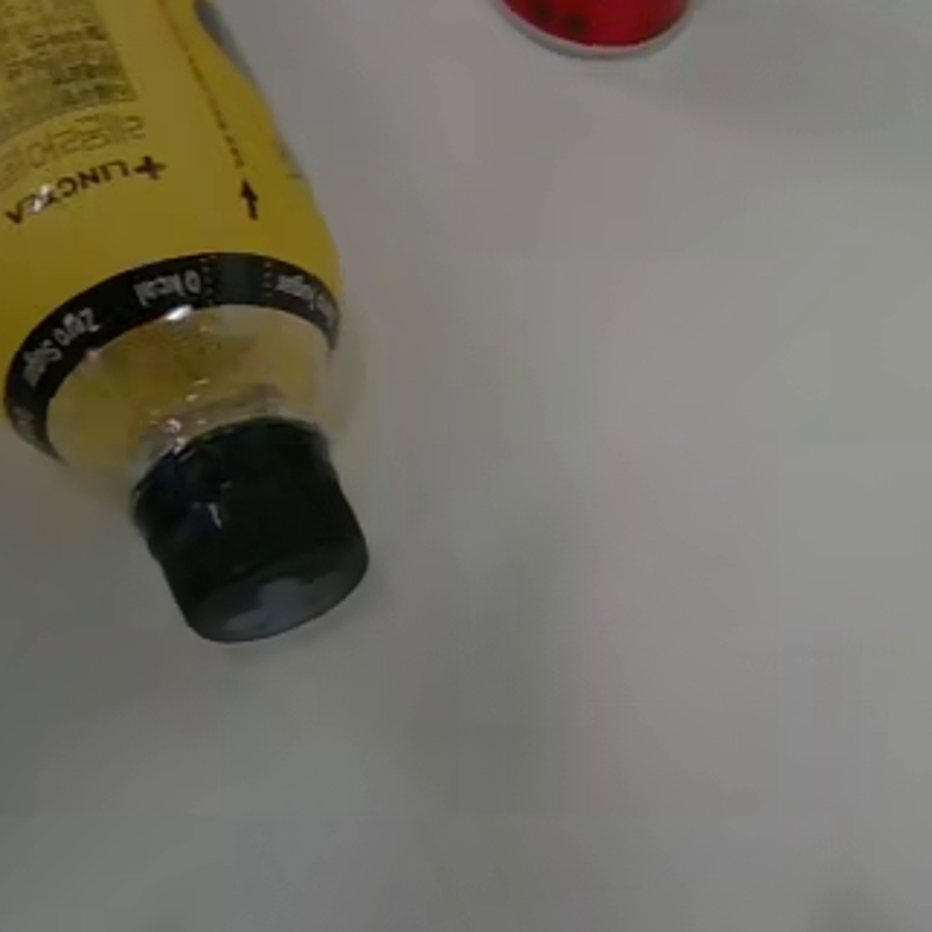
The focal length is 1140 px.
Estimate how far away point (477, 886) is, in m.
0.196
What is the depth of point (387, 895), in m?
0.192
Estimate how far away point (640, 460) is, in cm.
23.1
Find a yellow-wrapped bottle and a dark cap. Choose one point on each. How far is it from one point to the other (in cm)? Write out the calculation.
Yellow-wrapped bottle: at (94, 195), depth ~ 15.7 cm
Dark cap: at (256, 529), depth ~ 16.2 cm
Offset across the image ~ 5.1 cm
Depth offset = 16.2 - 15.7 = 0.5 cm
Distance = sqrt(offset across the image**2 + depth offset**2) = sqrt(5.1**2 + 0.5**2) = 5.1 cm
